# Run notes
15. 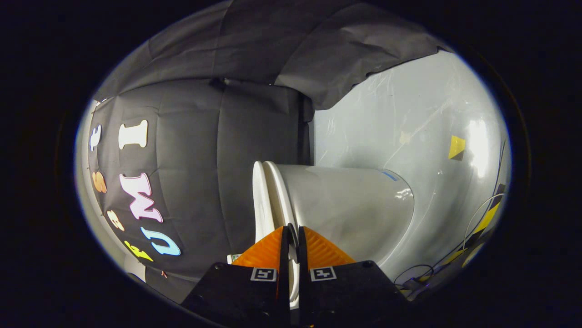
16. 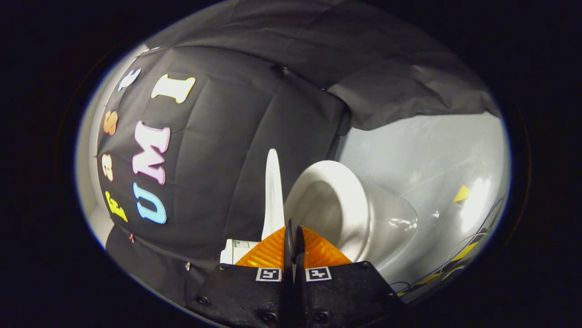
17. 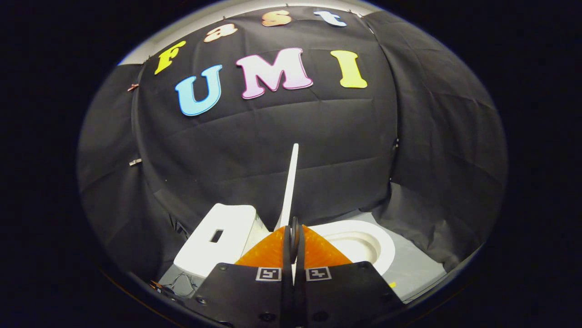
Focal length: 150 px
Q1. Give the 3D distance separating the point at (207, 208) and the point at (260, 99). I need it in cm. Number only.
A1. 82.0

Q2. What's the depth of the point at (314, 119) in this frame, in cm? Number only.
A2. 67.2

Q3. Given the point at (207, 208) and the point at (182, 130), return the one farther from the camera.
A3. point at (207, 208)

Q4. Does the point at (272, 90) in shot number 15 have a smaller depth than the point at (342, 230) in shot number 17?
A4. No

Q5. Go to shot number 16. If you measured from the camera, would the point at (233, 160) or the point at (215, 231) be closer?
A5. point at (233, 160)

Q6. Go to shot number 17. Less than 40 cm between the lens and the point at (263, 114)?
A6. No

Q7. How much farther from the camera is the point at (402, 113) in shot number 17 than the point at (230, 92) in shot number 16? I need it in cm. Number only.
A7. 12.4

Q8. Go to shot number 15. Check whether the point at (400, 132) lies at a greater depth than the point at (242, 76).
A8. No

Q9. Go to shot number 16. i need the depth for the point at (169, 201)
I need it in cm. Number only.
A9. 63.6

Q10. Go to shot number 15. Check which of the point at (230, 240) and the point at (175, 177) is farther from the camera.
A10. point at (230, 240)

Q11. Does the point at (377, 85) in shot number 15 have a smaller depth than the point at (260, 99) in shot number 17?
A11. Yes

